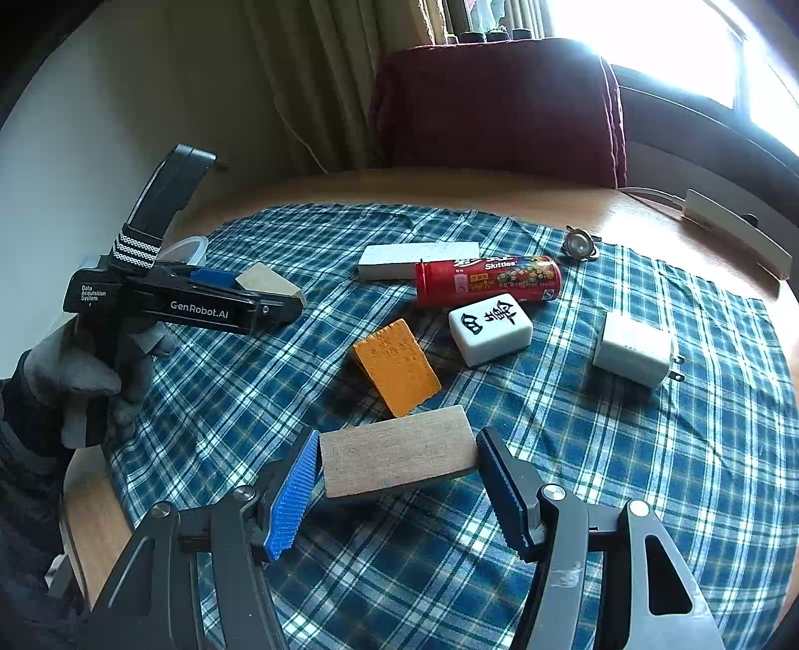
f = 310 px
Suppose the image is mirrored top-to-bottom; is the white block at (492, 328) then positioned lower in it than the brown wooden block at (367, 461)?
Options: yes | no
yes
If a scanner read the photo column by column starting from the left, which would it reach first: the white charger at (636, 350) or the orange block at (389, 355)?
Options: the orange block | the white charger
the orange block
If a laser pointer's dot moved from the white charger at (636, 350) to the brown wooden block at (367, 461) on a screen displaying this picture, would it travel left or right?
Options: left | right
left
